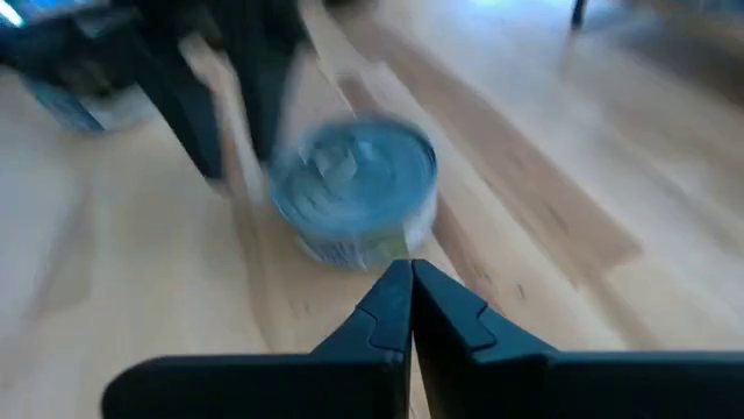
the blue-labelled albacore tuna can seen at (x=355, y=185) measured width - 77 mm.
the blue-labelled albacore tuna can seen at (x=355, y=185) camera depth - 181 mm.
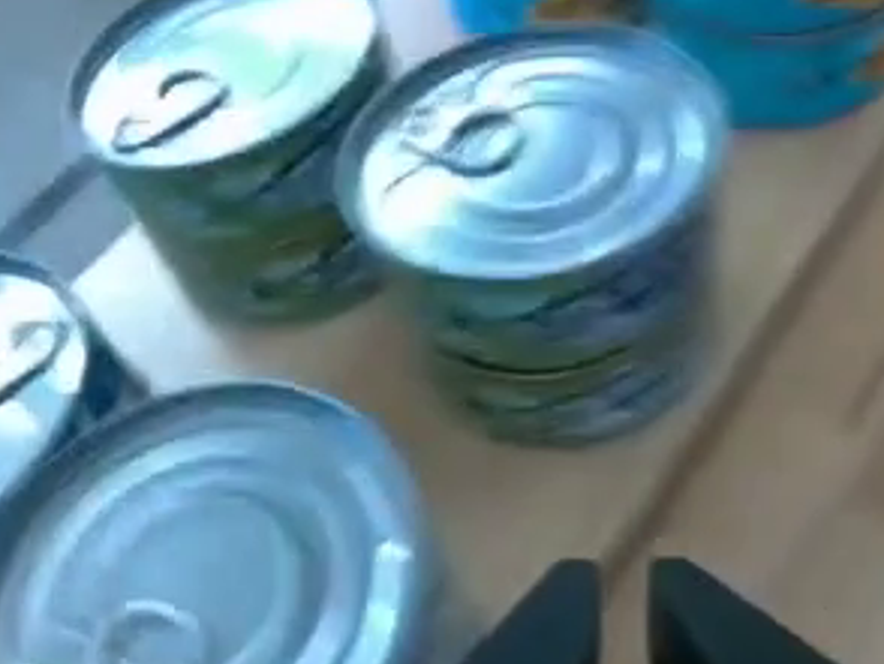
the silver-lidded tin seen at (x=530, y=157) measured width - 74 mm.
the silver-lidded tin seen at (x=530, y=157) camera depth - 213 mm.
